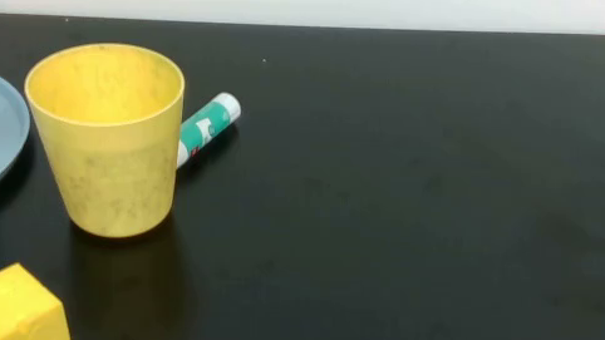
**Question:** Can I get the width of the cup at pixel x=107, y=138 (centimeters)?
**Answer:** 6.5 centimeters

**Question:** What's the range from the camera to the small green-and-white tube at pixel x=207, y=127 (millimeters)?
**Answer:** 469 millimeters

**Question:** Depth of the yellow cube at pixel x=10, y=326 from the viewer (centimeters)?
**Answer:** 31.5 centimeters

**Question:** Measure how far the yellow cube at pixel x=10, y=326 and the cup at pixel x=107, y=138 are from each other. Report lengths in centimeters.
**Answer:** 9.6 centimeters

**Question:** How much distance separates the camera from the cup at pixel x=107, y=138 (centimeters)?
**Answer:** 35.5 centimeters

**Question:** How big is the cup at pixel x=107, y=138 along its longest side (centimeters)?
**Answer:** 10.2 centimeters

